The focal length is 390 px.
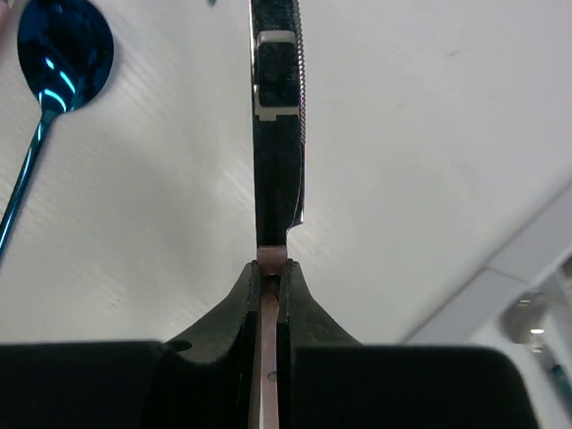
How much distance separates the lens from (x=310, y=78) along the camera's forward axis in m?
0.212

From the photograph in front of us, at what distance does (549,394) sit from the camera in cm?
32.6

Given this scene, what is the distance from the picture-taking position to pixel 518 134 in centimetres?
26.2

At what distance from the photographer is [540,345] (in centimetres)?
30.8

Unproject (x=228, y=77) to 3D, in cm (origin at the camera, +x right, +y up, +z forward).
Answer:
(-2.9, 7.0, 19.9)

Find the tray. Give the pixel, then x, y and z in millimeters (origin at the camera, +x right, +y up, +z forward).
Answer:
(553, 227), at (189, -9, 269)

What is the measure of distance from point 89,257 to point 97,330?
41 millimetres

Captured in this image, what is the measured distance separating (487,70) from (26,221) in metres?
0.276

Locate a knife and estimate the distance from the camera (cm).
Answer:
(275, 128), 11.4 cm

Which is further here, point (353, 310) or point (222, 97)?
point (353, 310)

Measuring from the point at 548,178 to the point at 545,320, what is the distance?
10.9cm

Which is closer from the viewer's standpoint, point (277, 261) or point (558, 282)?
point (277, 261)

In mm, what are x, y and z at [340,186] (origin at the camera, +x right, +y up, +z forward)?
(32, 17, 232)

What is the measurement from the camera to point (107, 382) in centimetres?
3.2

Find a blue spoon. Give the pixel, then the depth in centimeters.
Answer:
(65, 48), 16.8 centimeters

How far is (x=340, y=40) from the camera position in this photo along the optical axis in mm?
212

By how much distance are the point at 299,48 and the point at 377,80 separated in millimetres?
128

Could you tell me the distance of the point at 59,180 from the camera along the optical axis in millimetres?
187

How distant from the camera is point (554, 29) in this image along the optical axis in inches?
9.90

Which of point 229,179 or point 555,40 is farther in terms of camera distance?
point 555,40
